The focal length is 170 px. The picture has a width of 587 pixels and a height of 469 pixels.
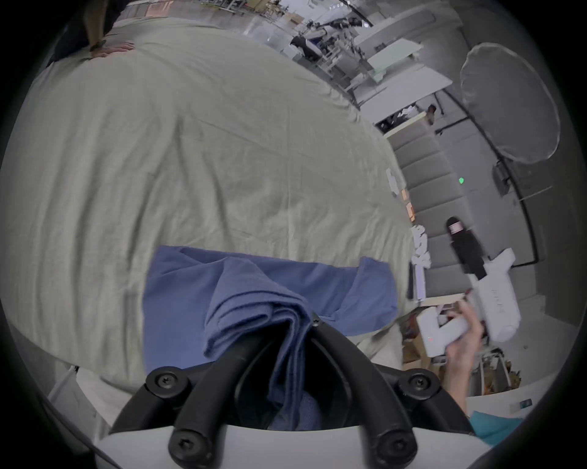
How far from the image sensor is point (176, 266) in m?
0.15

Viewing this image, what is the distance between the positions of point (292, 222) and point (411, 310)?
0.59m

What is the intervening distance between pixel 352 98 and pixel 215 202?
161.26 inches

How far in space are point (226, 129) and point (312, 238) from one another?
0.24 metres

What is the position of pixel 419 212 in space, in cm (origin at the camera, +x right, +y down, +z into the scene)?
(70.8, -12.7, 80.9)

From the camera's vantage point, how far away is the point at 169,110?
0.18 meters

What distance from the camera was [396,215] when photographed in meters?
0.61

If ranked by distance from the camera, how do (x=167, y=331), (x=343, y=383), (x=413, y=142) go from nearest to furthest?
(x=343, y=383) < (x=167, y=331) < (x=413, y=142)

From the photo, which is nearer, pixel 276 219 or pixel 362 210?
pixel 276 219

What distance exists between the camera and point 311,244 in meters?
0.29

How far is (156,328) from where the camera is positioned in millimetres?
120

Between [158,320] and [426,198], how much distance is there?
1.14m

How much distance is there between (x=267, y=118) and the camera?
0.31m

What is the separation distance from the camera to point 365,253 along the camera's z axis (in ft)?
1.28

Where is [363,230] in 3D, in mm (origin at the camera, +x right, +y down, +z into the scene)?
(173, -11, 412)

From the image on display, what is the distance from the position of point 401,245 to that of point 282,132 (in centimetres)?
55.1

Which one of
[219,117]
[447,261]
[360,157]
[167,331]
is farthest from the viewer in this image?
[447,261]

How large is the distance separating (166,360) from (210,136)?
0.975ft

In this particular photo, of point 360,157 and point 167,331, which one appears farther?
point 360,157

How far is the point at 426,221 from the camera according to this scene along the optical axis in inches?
30.43

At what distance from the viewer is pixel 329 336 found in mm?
73

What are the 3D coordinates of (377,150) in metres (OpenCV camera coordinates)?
(0.407, -0.415, 0.726)

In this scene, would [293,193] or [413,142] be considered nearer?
[293,193]
